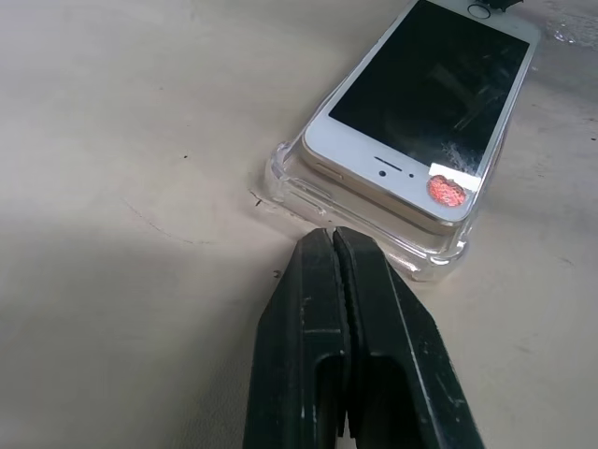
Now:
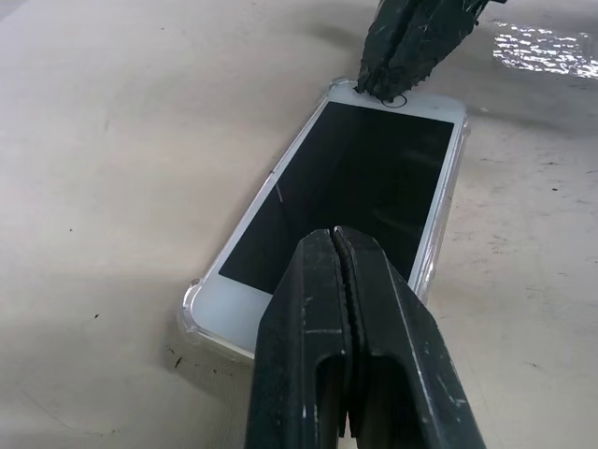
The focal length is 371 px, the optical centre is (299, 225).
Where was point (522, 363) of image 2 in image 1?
[559, 256]
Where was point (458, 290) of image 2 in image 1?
[506, 195]
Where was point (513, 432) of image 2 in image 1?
[549, 300]
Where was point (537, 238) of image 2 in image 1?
[576, 172]
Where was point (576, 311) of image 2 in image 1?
out of view
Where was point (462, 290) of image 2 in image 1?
[509, 196]
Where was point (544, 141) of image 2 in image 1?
[587, 101]
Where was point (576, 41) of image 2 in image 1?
out of view
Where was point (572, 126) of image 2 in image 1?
out of view
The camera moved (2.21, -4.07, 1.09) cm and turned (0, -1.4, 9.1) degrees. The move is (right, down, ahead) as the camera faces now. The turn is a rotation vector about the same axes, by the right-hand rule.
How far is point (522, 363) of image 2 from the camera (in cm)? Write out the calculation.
Same point in image 1: (559, 256)
Lens distortion: small
Without the rotation = (559, 256) rotated by (0, 1.4, -9.1) degrees = (574, 214)
Shift in y = 214 - 363 = -149 px
Pixels from centre = 214 - 225 = -11 px
Depth = (focal length * move down - pixels from centre * move ahead) / shift = (371 * (-4.07) - (-11) * 1.09) / (-149) = (-1509.97 - (-11.99)) / (-149) = -1497.98 / (-149) = 10.1 cm
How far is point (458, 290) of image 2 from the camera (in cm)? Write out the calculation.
Same point in image 1: (506, 195)
Lens distortion: small
Without the rotation = (506, 195) rotated by (0, 1.4, -9.1) degrees = (511, 161)
Shift in y = 161 - 290 = -129 px
Pixels from centre = 161 - 225 = -64 px
Depth = (focal length * move down - pixels from centre * move ahead) / shift = (371 * (-4.07) - (-64) * 1.09) / (-129) = (-1509.97 - (-69.76)) / (-129) = -1440.21 / (-129) = 11.2 cm
